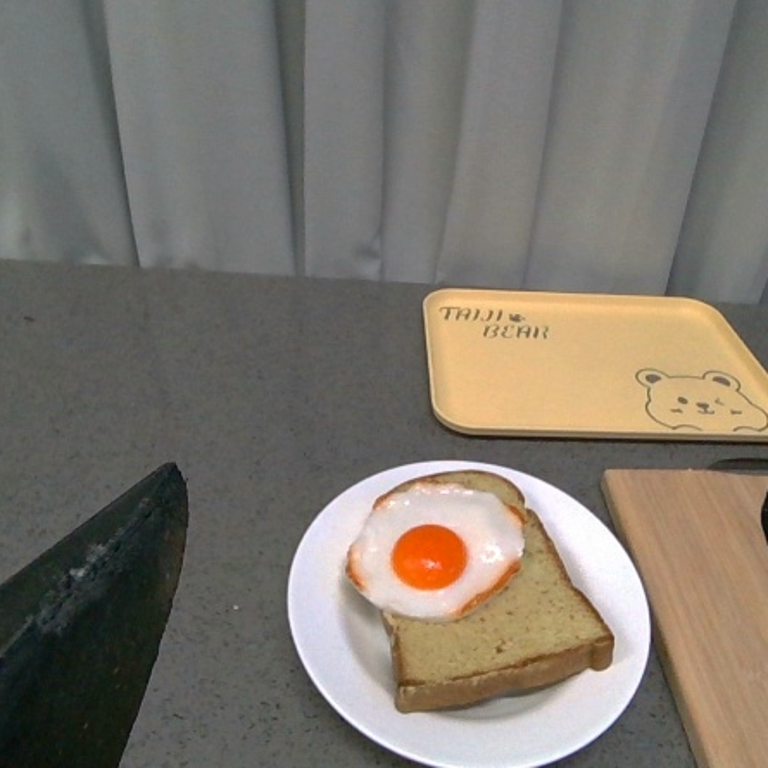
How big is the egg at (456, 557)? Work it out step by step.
Physical size ≈ 8.6 cm
Edges: (362, 529), (512, 574)
Size in the image = √((512 - 362)² + (574 - 529)²) = 157 px
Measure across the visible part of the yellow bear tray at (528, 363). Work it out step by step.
Physical size ≈ 31.3 cm
Edges: (428, 360), (766, 373)
Size in the image = √((766 - 428)² + (373 - 360)²) = 338 px
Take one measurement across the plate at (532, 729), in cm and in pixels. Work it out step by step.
Physical size ≈ 19.2 cm
Edges: (289, 614), (648, 614)
Size in the image = 648 - 289 = 359 px
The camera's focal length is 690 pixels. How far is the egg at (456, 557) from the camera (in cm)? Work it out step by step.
Depth = focal length · physical size / size in the image = 690 · 8.6 / 157 = 37.8 cm
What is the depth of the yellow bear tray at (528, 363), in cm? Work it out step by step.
Depth = focal length · physical size / size in the image = 690 · 31.3 / 338 = 63.9 cm
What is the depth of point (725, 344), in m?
0.69
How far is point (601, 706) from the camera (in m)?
0.33
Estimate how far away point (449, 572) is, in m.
0.36
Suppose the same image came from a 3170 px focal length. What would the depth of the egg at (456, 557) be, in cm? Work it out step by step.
Depth = focal length · physical size / size in the image = 3170 · 8.6 / 157 = 173.6 cm
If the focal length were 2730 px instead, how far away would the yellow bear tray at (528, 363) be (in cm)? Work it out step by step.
Depth = focal length · physical size / size in the image = 2730 · 31.3 / 338 = 252.8 cm
